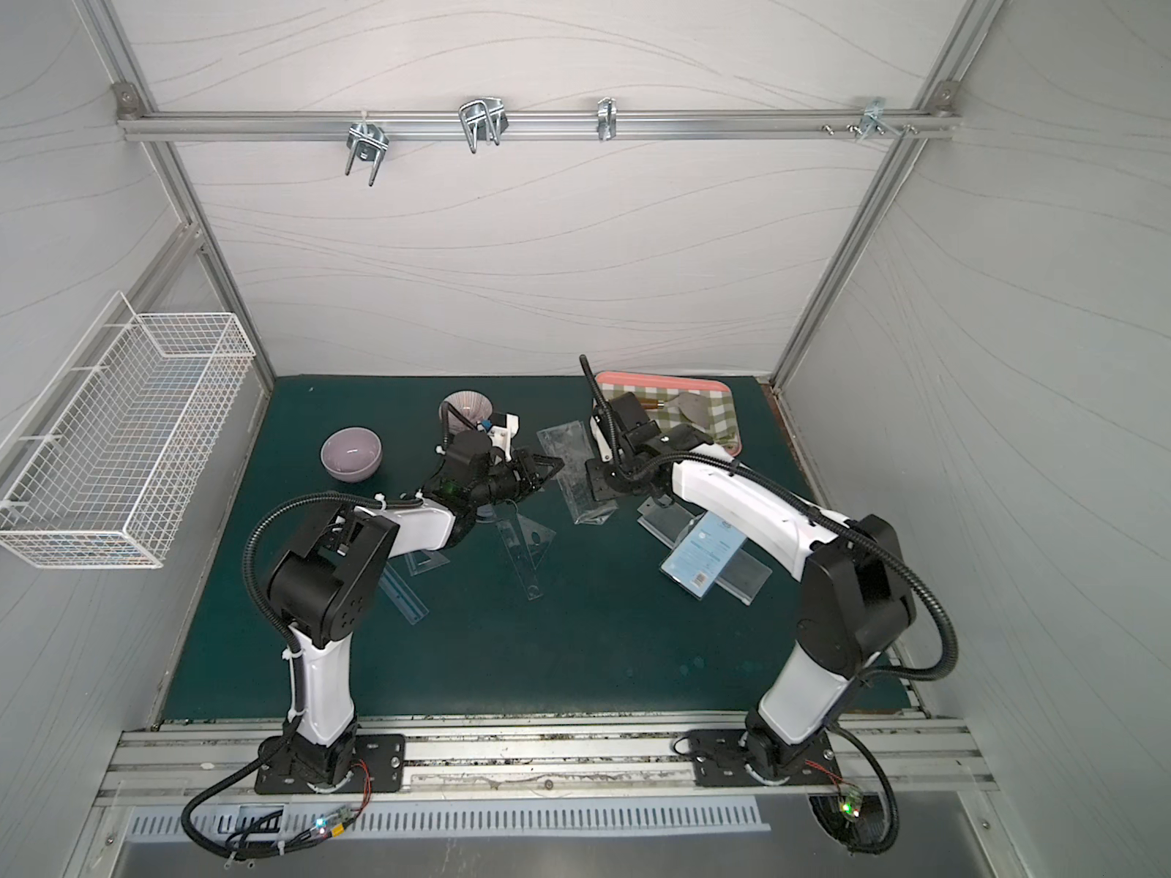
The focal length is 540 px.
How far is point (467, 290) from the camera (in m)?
1.093
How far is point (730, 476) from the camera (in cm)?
57.7
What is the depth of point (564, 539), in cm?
98.5
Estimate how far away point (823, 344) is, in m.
1.127
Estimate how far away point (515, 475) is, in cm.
83.6
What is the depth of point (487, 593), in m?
0.910
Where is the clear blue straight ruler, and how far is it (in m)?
(402, 598), 0.907 m
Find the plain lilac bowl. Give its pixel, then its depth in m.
(348, 453), 1.065 m
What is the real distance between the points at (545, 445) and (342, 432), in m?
0.413
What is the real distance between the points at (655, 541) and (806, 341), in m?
0.573
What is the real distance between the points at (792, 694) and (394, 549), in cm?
47.4
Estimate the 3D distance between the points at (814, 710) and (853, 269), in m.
0.823
